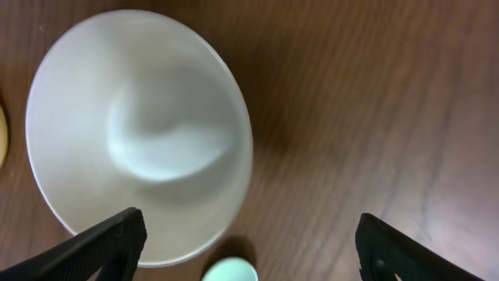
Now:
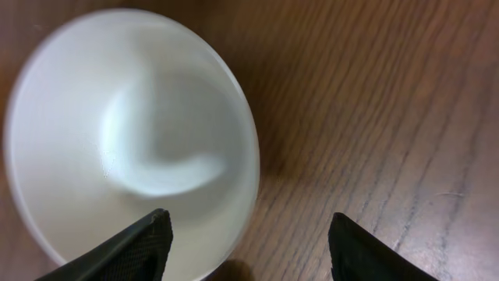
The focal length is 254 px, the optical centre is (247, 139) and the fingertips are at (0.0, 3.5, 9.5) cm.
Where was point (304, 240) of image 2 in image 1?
[299, 214]
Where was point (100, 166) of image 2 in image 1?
[108, 158]
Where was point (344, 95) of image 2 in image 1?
[330, 78]
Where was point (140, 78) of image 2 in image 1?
[139, 74]
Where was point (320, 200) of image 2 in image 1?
[312, 176]
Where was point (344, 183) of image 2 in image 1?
[333, 159]
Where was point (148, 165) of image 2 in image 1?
[151, 154]
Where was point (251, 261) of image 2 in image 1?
[252, 236]
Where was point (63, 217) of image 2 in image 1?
[80, 204]
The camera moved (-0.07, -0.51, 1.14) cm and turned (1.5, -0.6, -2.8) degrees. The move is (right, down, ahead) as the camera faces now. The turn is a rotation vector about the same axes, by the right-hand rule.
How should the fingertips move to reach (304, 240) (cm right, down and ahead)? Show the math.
In image 1: (299, 214)
Lens distortion: small
Without the rotation = (299, 214) rotated by (-1.5, 0.6, 2.8) degrees = (298, 224)
Parallax in y = 224 - 240 = -16 px
Pixels from centre = 224 - 139 = 85 px
Depth = (focal length * move down - pixels from centre * move ahead) / parallax = (254 * (-0.51) - 85 * 1.14) / (-16) = (-129.54 - 96.9) / (-16) = -226.44 / (-16) = 14.2 cm
Right of the camera = (x - centre x) * depth / focal length = (304 - 247) * 14.2 / 254 = 3.2 cm
Down from the camera = (y - centre y) * depth / focal length = (240 - 139) * 14.2 / 254 = 5.6 cm
Offset = (right, down, depth) - fingertips = (3.2, 5.6, 14.2) - (0.0, 3.5, 9.5) = (3.2, 2.1, 4.7) cm
Would the fingertips close on that exact spot? no
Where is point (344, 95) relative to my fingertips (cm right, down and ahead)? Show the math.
In image 1: (330, 78)
Lens distortion: small
Without the rotation = (330, 78) rotated by (-1.5, 0.6, 2.8) degrees = (335, 89)
Parallax in x = 335 - 344 = -9 px, too small to triangulate
Estimated depth ~ 12.6 cm
Right of the camera = (x - centre x) * depth / focal length = (344 - 247) * 12.6 / 254 = 4.8 cm
Down from the camera = (y - centre y) * depth / focal length = (95 - 139) * 12.6 / 254 = -2.2 cm
Offset = (right, down, depth) - fingertips = (4.8, -2.2, 12.6) - (0.0, 3.5, 9.5) = (4.8, -5.7, 3.1) cm
Would the fingertips close on that exact spot? no
